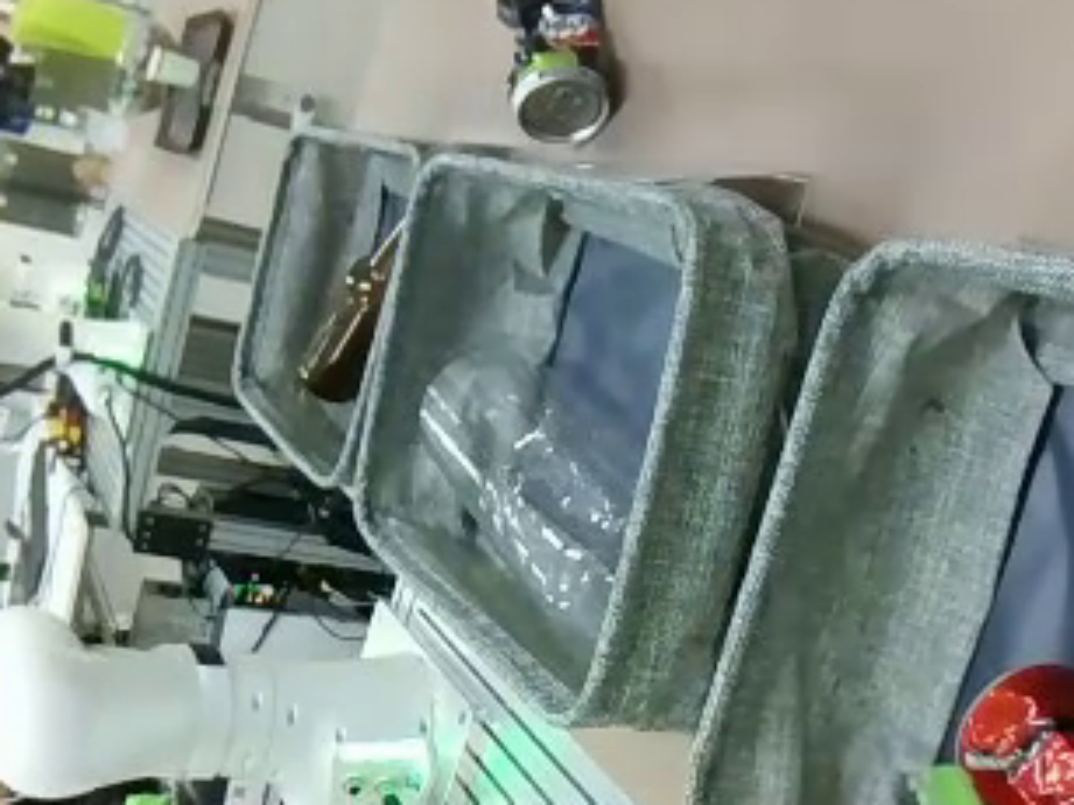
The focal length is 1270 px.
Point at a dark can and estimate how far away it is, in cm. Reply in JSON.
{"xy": [564, 85], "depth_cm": 70.5}
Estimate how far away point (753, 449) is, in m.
0.489
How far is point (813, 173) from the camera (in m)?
0.559
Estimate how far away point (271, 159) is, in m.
2.307
